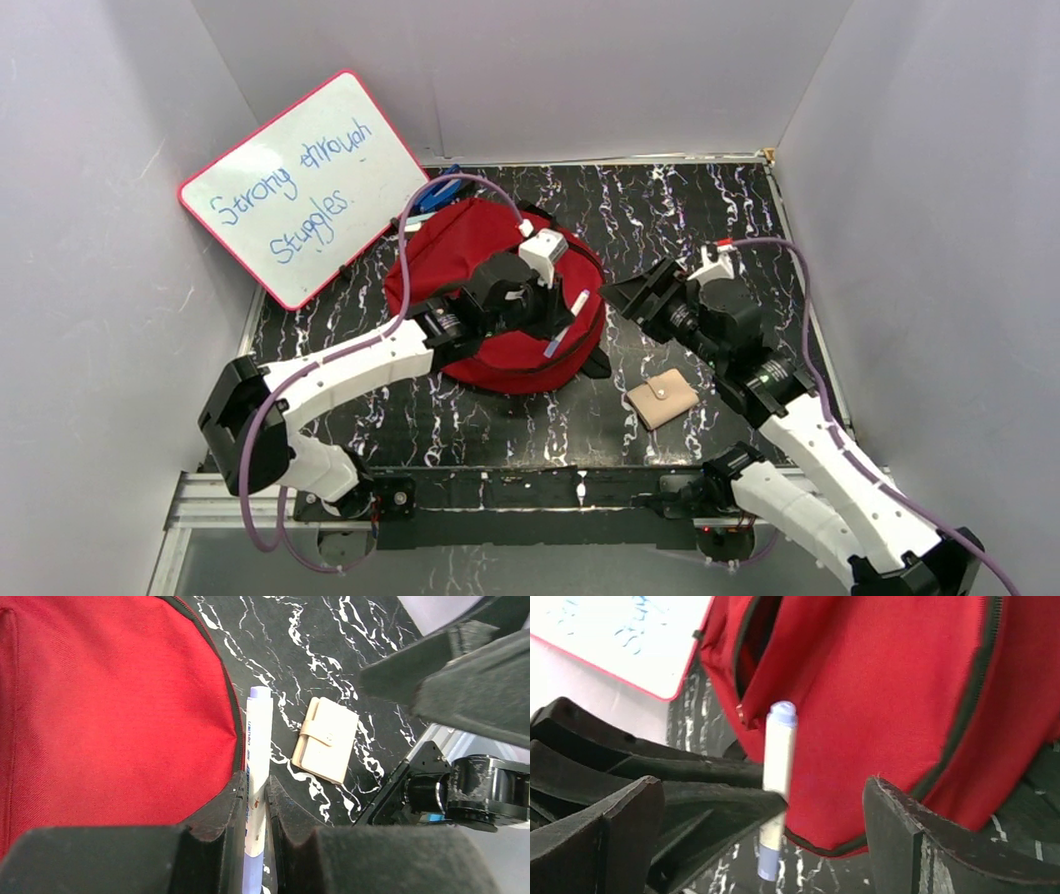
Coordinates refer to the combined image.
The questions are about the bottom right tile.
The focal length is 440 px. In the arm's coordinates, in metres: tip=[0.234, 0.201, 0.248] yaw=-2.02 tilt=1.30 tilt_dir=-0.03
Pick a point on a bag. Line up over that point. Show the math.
Bag: at (921, 618)
Where the gripper would land: (1059, 802)
Offset right in the image ≈ -0.042 m
Offset up in the image ≈ 0.122 m
Image right, in the arm's axes = (cos(yaw), sin(yaw)) = (cos(-2.02), sin(-2.02)) = (-0.434, -0.901)
Image up, in the arm's axes = (-sin(yaw), cos(yaw)) = (0.901, -0.434)
Move = offset right × image right + offset up × image up = -0.042 × (-0.434, -0.901) + 0.122 × (0.901, -0.434) = (0.128, -0.015) m
Goal = tip + move = (0.234, 0.201) + (0.128, -0.015) = (0.362, 0.186) m
Length of the move = √(0.128² + (-0.015)²) = 0.129 m
Lined up already (within 0.02 m)? 0.129 ≥ 0.02, so no
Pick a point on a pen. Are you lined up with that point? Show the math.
Pen: at (776, 761)
Where the gripper would land: (1059, 802)
Offset right in the image ≈ -0.042 m
Offset up in the image ≈ 0.016 m
Image right, in the arm's axes = (cos(yaw), sin(yaw)) = (cos(-2.02), sin(-2.02)) = (-0.434, -0.901)
Image up, in the arm's axes = (-sin(yaw), cos(yaw)) = (0.901, -0.434)
Move = offset right × image right + offset up × image up = -0.042 × (-0.434, -0.901) + 0.016 × (0.901, -0.434) = (0.033, 0.031) m
Goal = tip + move = (0.234, 0.201) + (0.033, 0.031) = (0.267, 0.232) m
Length of the move = √(0.033² + 0.031²) = 0.045 m
Lined up (within 0.02 m)? 0.045 ≥ 0.02, so no
